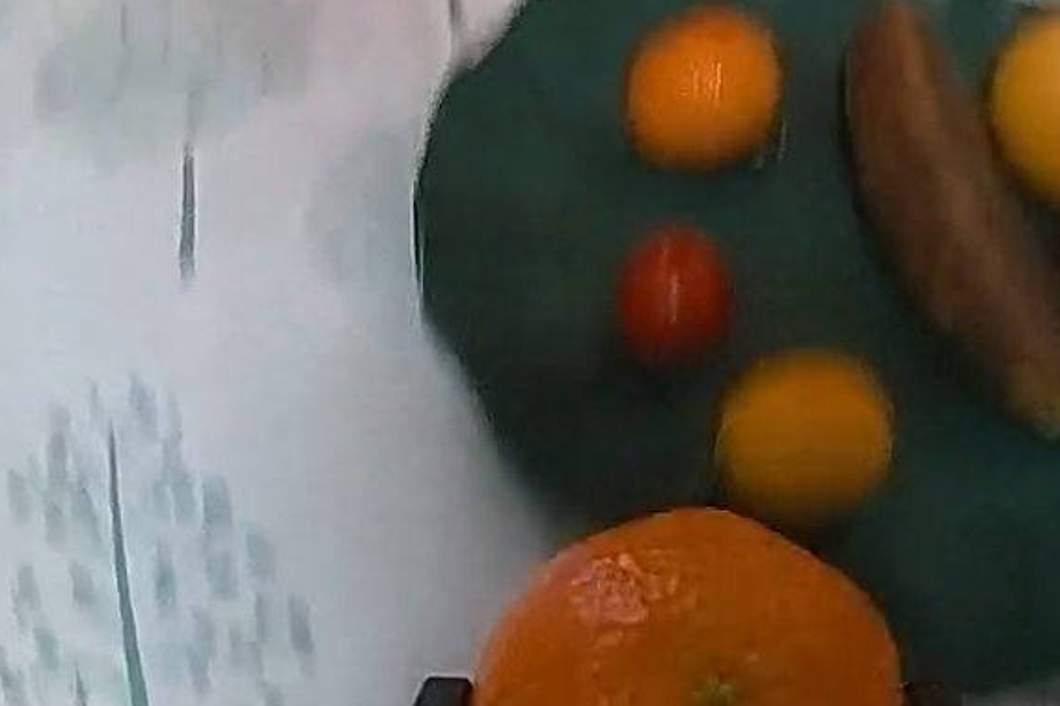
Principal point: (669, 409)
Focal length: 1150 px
1. Find the browned banana in the camera frame (x right, y up, z backward) and report its coordinates in metres.
0.067, 0.045, -0.249
